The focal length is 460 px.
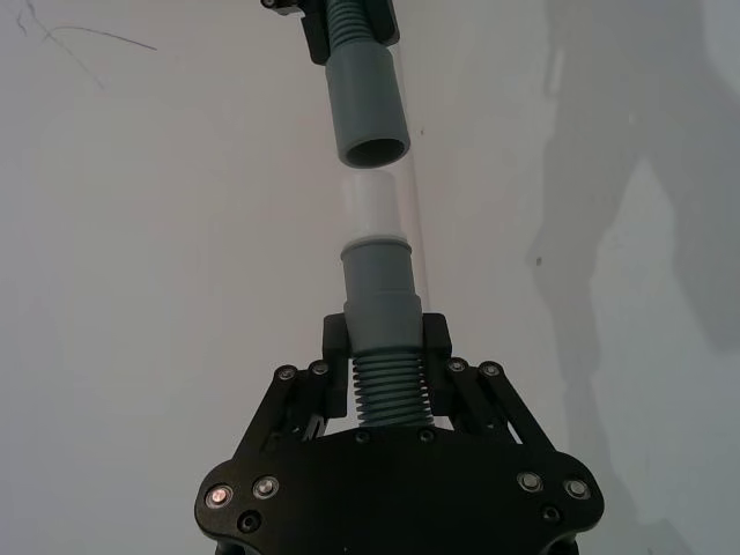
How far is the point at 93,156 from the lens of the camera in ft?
1.382

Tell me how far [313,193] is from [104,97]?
8.74 inches

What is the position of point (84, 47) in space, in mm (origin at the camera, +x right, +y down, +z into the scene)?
(-280, -228, 444)

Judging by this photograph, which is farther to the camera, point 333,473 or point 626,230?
point 626,230

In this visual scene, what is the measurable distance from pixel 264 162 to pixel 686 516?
41.2cm

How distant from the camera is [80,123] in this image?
42.9 centimetres

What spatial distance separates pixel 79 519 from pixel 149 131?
1.102ft

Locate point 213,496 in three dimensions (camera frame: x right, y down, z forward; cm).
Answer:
(-3.6, 5.1, 10.6)

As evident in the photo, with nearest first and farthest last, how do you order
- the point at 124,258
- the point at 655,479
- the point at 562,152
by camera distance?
the point at 655,479, the point at 562,152, the point at 124,258

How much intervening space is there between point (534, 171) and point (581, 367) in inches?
5.01

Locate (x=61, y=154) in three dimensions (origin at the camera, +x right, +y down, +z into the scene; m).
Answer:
(-0.286, -0.116, 0.420)

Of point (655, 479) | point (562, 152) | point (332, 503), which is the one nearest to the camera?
point (332, 503)

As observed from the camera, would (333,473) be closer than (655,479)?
Yes

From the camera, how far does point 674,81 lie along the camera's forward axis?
20.9cm

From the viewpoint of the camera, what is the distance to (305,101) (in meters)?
0.474

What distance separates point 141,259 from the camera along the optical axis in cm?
39.3

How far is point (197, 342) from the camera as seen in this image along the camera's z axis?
14.76 inches

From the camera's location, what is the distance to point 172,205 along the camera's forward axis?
1.382 feet

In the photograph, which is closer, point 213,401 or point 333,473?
point 333,473

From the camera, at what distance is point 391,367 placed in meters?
0.155

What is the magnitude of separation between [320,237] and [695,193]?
30.9 cm

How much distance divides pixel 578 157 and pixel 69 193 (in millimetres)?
420

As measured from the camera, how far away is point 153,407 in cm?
34.9
